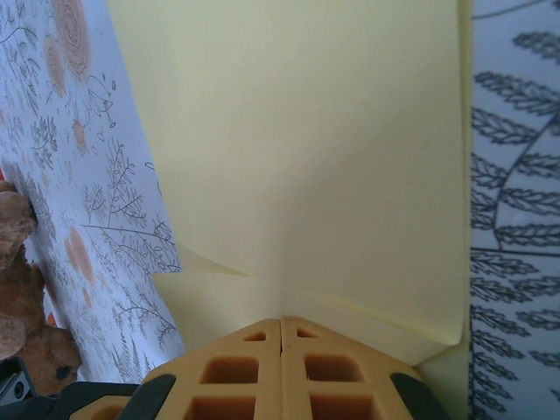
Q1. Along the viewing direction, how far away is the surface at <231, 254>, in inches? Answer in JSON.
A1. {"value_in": 4.1}

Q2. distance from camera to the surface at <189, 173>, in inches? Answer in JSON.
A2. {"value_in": 4.2}

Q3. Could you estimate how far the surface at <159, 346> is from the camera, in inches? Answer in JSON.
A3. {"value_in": 7.2}

